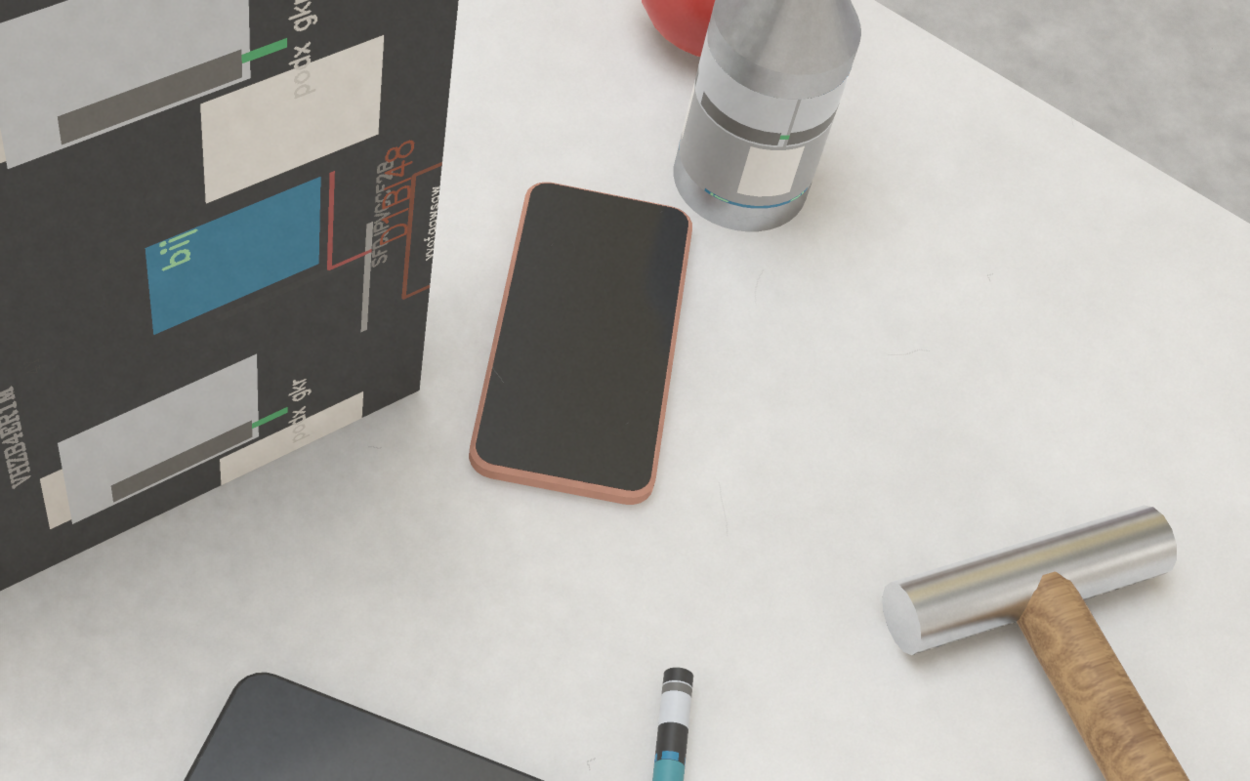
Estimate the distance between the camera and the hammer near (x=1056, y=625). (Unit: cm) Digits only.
65.8
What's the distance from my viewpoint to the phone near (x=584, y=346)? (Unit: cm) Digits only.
71.7
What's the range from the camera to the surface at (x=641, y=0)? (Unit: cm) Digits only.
84.6
